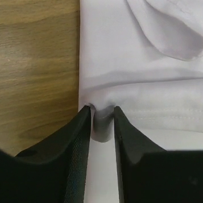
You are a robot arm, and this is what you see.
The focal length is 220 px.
the white t-shirt located at x=166, y=19 distance along gripper axis ... 5.7cm
left/right shift for the white t-shirt located at x=166, y=19 ... 4.6cm to the right
